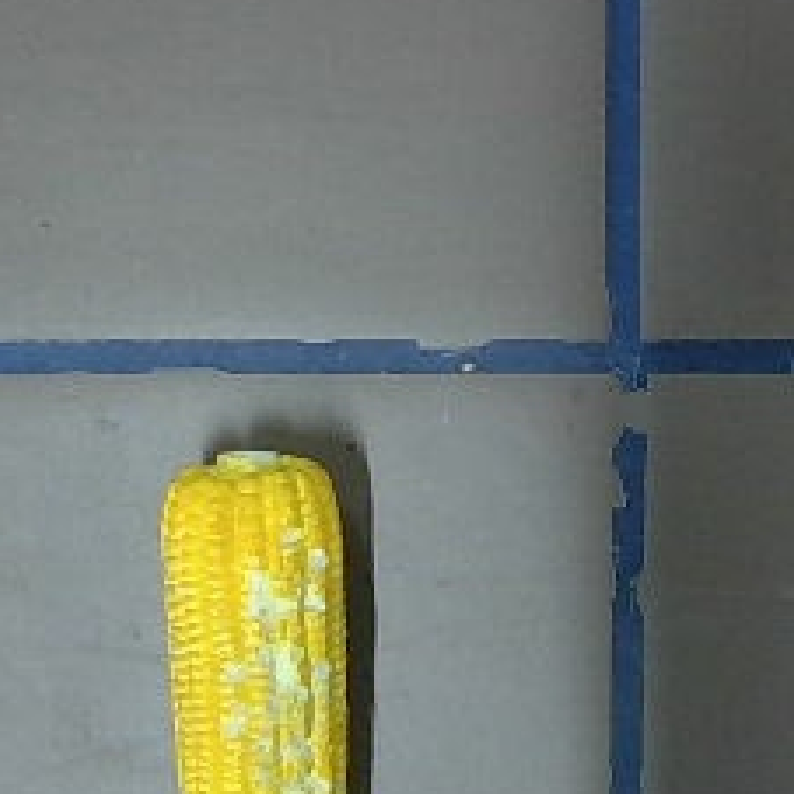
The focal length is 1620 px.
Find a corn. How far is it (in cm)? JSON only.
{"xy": [250, 533], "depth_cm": 44.9}
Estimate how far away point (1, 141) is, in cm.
48.2
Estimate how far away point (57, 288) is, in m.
0.487
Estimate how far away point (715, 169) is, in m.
0.479
